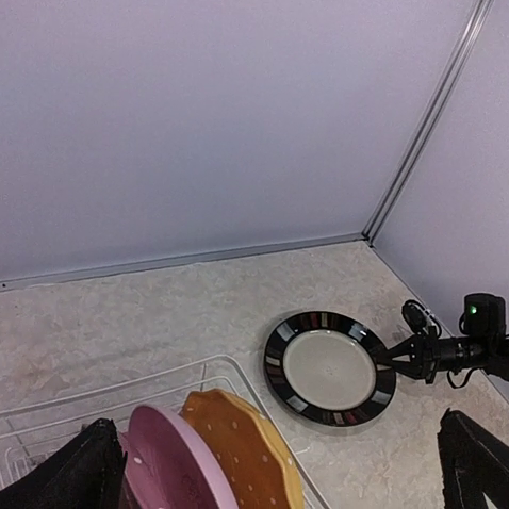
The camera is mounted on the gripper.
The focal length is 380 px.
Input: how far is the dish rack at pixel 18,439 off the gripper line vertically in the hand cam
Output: 275 millimeters down.
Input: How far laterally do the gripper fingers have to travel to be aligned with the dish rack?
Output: 318 millimeters left.
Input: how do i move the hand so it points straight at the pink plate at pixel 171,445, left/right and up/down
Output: 87 millimeters left, 183 millimeters down.
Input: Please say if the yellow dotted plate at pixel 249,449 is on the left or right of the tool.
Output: Left.
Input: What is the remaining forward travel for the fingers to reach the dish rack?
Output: 156 millimeters.
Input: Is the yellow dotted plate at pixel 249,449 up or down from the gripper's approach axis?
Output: Down.
